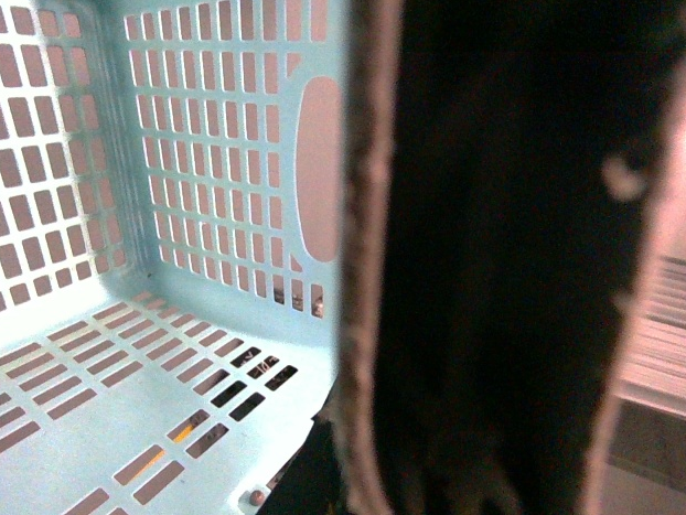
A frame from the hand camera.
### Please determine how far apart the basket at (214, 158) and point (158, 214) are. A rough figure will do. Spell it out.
eight centimetres

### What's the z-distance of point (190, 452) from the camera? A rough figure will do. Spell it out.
twenty-two centimetres

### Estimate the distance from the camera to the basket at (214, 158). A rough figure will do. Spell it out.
twenty-seven centimetres

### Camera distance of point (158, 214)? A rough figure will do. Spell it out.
thirty-two centimetres

